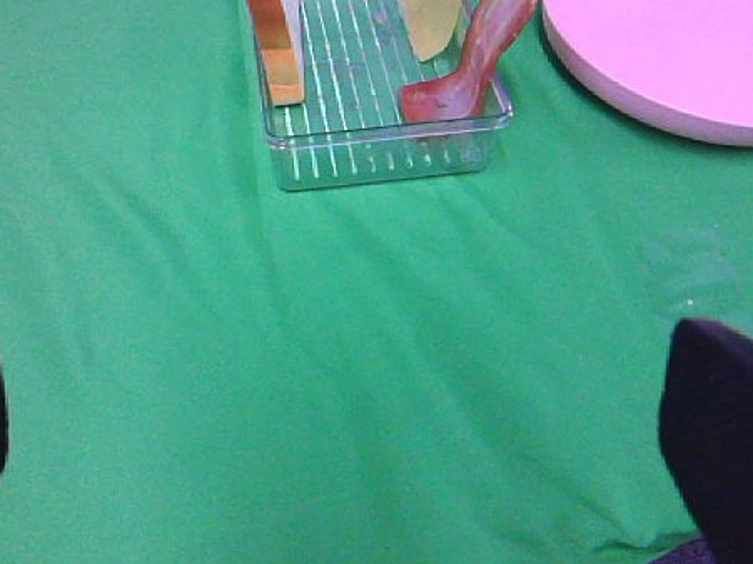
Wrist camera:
Is the tray at (348, 135) positioned to the left or right of the gripper in this frame?
(1) left
(2) right
(2)

Tell me the gap between the fingertips and the bacon at (505, 10).
(1) 0.745 m
(2) 0.175 m
(3) 0.085 m
(4) 0.361 m
(4)

Please tell me the depth of the tray at (348, 135) as seen from the camera.
(1) 0.438 m
(2) 0.206 m
(1)

